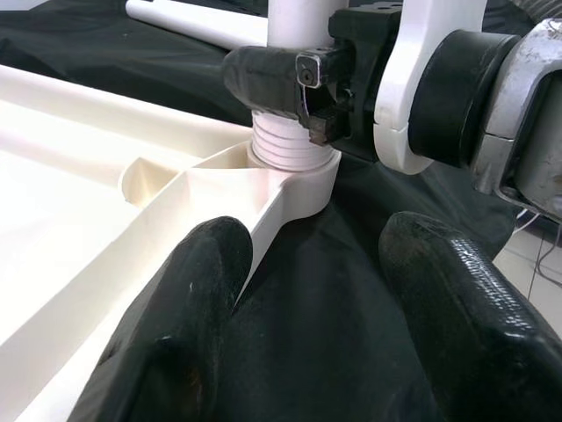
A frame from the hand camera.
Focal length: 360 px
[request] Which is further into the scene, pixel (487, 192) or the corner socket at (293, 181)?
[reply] corner socket at (293, 181)
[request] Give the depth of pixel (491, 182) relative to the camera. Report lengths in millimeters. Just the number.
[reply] 112
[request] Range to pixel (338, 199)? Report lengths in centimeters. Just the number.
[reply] 26.0
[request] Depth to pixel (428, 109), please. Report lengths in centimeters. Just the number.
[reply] 11.4
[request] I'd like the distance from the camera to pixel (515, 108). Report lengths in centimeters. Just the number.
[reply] 9.8
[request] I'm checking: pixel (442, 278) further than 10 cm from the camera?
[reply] No
